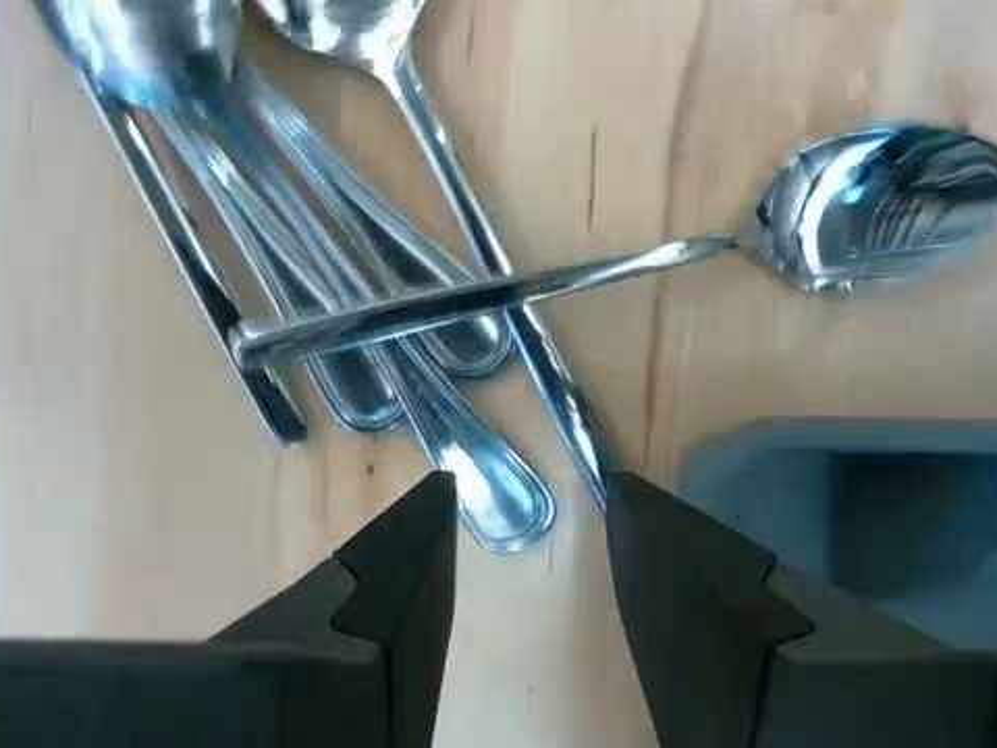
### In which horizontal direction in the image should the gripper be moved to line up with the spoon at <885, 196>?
right

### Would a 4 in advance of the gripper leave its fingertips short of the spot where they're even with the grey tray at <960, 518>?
no

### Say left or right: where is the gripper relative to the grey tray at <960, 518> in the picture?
left

